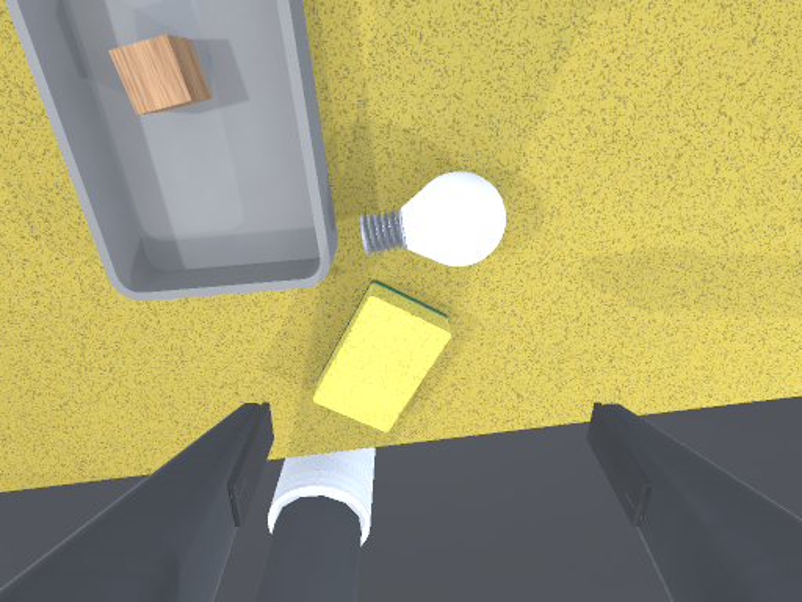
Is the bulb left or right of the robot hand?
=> Measured against the claw, the bulb lies right.
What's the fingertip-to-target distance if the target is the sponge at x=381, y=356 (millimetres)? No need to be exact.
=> The straight-line distance between the gripper tips and the sponge at x=381, y=356 is 187 millimetres.
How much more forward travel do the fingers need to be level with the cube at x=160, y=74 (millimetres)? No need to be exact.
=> The remaining forward travel before the fingers are even with the cube at x=160, y=74 is 164 millimetres.
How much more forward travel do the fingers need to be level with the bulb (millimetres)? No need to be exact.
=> Projected onto the approach axis, the distance from the fingertips to the bulb comes to 146 millimetres.
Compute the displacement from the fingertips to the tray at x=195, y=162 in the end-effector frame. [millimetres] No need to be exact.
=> Your fingertips get to the tray if you move the hand 140 millimetres left, 49 millimetres up and 197 millimetres forward.
